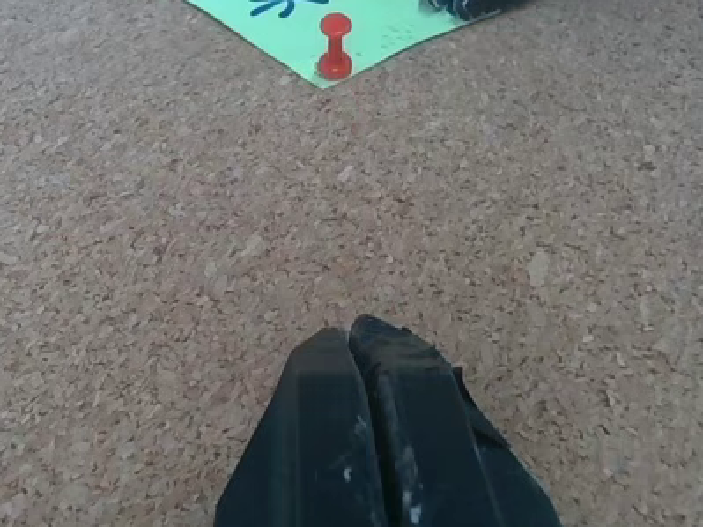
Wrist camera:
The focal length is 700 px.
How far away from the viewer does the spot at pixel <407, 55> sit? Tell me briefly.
About 16.2cm from the camera.
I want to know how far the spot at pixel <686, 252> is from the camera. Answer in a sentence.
It's roughly 12.0cm from the lens.
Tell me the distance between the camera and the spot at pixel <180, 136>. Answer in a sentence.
The spot at pixel <180, 136> sits about 14.4cm away.
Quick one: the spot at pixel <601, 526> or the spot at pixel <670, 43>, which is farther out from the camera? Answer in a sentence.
The spot at pixel <670, 43> is more distant.
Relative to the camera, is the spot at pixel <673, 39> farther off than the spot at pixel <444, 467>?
Yes.
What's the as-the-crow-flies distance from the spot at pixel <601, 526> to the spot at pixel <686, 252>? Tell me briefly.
Estimated: 5.3cm.
